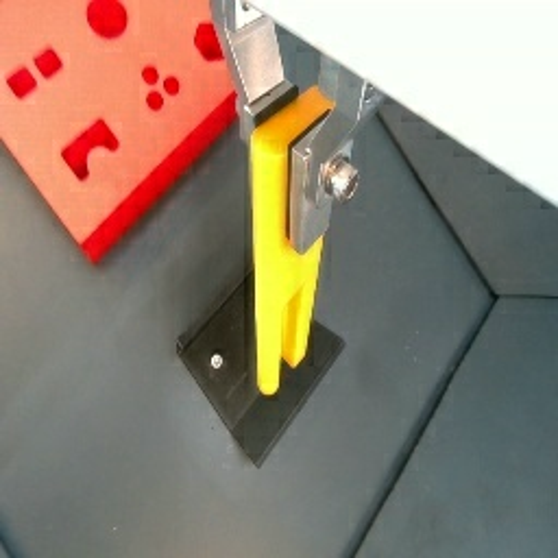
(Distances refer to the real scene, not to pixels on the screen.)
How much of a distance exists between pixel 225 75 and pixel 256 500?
308 millimetres

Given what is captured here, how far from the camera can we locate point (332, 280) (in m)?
0.380

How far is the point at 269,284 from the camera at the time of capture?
161mm

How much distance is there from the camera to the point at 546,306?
1.323ft

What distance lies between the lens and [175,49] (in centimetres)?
32.3

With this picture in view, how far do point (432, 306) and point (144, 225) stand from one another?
0.335 meters

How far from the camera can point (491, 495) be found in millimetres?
318

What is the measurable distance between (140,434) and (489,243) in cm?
42.6

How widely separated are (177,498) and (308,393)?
13.6 centimetres

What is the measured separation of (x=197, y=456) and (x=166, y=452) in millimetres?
28

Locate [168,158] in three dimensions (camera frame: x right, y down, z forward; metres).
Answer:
(-0.094, -0.082, 0.308)

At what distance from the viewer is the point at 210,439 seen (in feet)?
1.042

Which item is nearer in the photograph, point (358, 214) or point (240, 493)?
point (240, 493)

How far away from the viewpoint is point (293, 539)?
12.66 inches

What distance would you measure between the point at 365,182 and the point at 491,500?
280 mm

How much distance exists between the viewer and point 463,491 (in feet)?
1.071

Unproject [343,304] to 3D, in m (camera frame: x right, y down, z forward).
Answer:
(0.079, 0.021, 0.379)

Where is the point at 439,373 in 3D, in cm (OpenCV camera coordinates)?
(19.5, 8.3, 39.6)

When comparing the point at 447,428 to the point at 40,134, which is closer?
the point at 40,134

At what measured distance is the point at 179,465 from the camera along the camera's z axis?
1.007 ft

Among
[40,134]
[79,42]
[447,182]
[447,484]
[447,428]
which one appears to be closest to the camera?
[40,134]

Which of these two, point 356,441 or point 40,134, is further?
point 356,441

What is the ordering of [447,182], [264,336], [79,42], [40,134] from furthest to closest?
[447,182] > [79,42] > [40,134] > [264,336]
